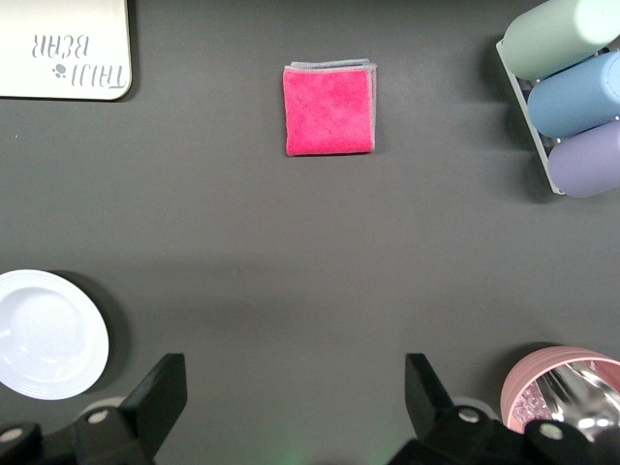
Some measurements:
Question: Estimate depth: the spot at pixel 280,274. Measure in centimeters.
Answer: Its depth is about 57.2 centimeters.

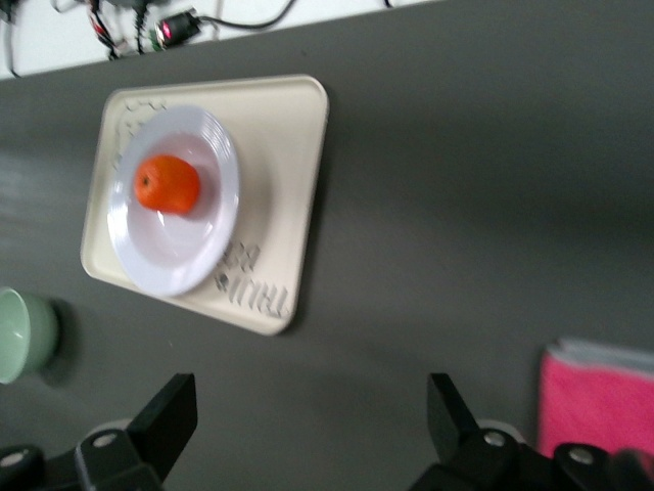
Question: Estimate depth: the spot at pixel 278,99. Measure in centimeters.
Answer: Its depth is about 43.1 centimeters.

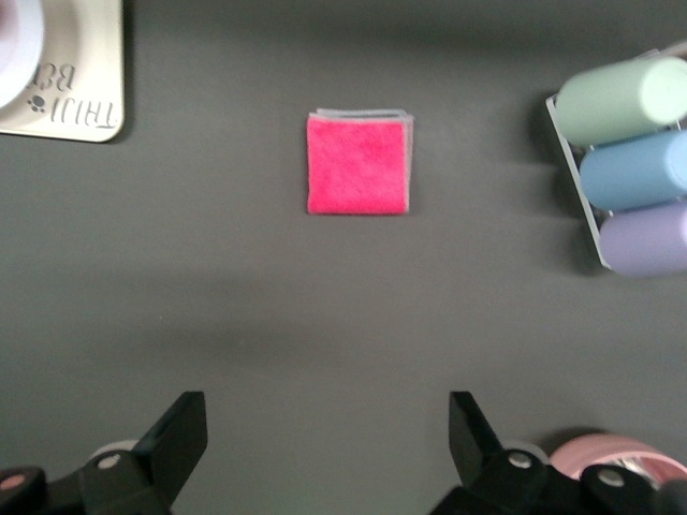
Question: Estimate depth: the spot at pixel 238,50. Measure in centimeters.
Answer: Its depth is about 48.3 centimeters.

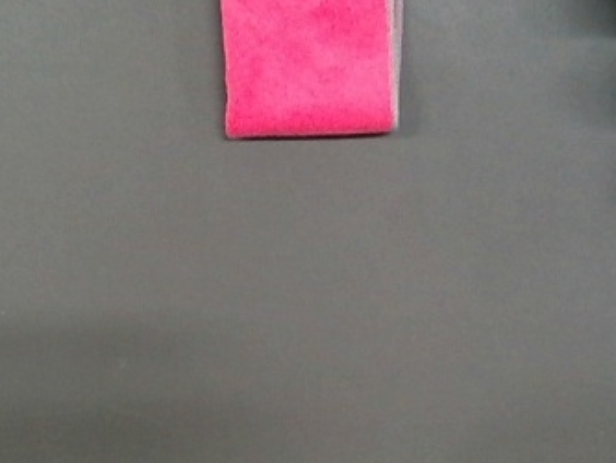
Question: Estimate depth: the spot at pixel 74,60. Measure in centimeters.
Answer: Its depth is about 52.2 centimeters.

